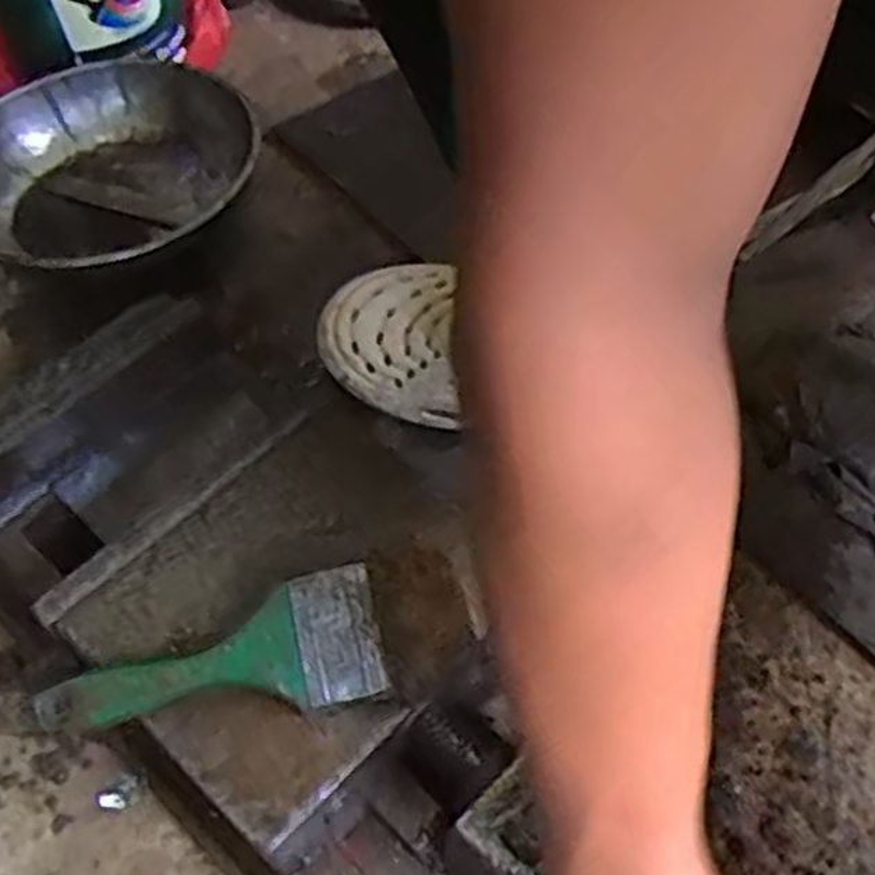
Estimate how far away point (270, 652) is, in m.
0.420
